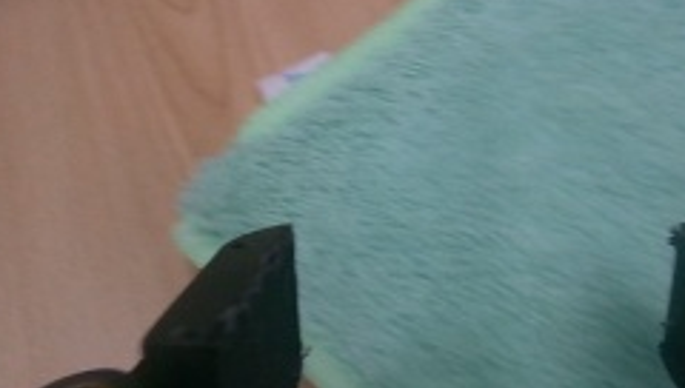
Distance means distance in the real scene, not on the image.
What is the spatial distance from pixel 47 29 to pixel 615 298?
183mm

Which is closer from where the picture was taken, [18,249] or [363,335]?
[363,335]

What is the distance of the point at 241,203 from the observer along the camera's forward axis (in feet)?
0.507

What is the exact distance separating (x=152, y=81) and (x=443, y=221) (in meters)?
0.095

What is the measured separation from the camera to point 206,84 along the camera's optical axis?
17.8 centimetres

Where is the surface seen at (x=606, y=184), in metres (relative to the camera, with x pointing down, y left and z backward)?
(-0.002, -0.058, -0.131)

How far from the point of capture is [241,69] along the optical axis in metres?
0.177

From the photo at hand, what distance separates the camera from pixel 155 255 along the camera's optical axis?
15.3 centimetres

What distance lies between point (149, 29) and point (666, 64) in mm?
144

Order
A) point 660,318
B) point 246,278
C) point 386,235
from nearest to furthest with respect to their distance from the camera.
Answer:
point 246,278, point 660,318, point 386,235

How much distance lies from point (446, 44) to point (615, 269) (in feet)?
0.245

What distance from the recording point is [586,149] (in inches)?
5.39

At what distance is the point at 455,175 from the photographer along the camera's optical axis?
0.143 m

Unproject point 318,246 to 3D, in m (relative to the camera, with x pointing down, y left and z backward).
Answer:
(0.012, 0.005, -0.143)

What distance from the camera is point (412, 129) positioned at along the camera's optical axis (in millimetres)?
152

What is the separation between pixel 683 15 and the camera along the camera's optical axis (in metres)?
0.148

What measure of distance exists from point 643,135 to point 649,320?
44 millimetres

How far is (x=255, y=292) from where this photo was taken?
79 mm

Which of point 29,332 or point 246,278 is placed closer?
point 246,278

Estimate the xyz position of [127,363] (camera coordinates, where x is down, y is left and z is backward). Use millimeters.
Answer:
(37, 46, -139)

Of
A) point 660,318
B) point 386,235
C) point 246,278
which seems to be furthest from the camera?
point 386,235

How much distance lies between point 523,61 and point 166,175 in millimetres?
95

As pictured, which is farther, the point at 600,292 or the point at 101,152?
the point at 101,152
